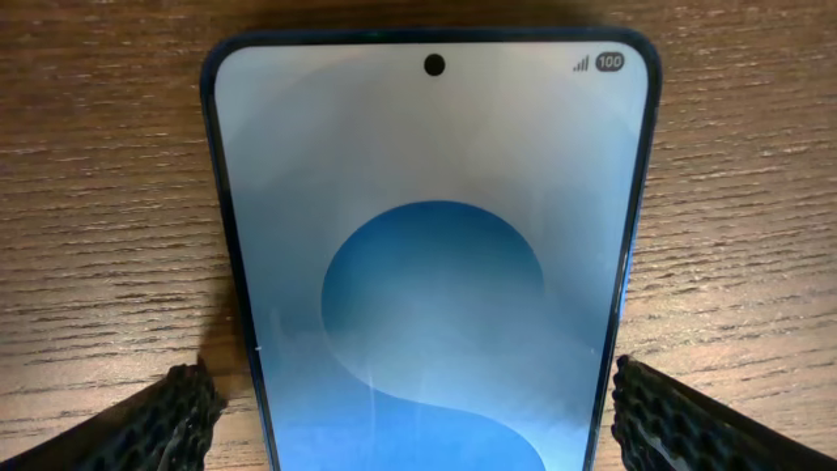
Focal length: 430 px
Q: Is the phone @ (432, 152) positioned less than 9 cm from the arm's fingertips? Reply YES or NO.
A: YES.
